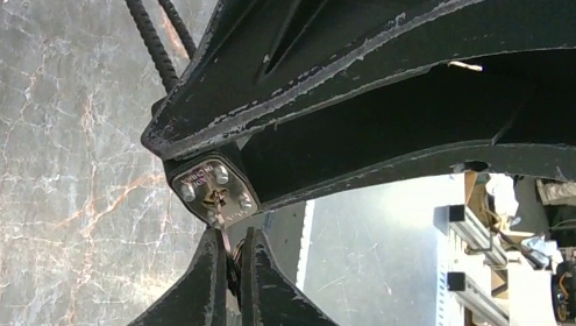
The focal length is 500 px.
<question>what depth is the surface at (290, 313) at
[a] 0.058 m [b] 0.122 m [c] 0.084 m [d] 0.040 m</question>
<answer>[c]</answer>
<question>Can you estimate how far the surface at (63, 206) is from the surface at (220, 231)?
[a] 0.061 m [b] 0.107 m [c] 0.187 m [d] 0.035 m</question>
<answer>[c]</answer>
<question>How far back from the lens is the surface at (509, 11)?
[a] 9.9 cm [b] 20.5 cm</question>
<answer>[a]</answer>
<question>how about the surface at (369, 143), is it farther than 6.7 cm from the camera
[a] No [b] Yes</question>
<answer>[b]</answer>
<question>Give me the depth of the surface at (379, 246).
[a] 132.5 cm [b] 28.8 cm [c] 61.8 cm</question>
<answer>[c]</answer>
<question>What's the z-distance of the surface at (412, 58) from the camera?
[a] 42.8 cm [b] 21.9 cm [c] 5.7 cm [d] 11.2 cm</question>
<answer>[d]</answer>
